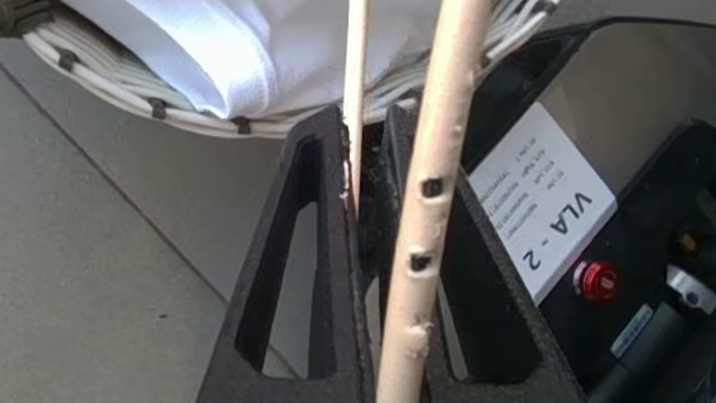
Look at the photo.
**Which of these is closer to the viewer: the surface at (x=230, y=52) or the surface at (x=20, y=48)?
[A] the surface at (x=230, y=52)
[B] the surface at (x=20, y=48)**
A

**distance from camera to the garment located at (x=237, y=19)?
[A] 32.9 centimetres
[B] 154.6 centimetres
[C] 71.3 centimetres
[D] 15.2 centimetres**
A

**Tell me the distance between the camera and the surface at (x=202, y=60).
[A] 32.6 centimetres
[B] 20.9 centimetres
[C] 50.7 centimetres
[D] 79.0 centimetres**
A

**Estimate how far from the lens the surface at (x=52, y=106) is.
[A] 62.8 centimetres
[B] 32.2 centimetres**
A

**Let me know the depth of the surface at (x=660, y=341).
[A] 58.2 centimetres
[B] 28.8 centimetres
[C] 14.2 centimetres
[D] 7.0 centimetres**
A

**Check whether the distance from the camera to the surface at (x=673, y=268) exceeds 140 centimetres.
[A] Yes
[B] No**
B

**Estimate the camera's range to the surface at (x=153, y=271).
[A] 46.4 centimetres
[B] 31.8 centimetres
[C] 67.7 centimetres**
C

